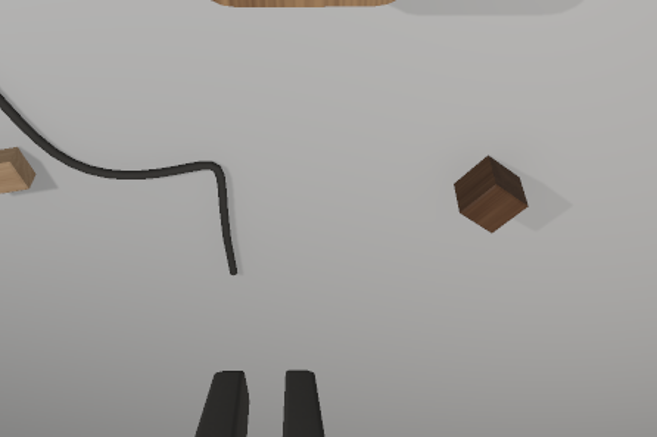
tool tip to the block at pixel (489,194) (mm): 350
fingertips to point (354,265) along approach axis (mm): 299
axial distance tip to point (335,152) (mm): 300
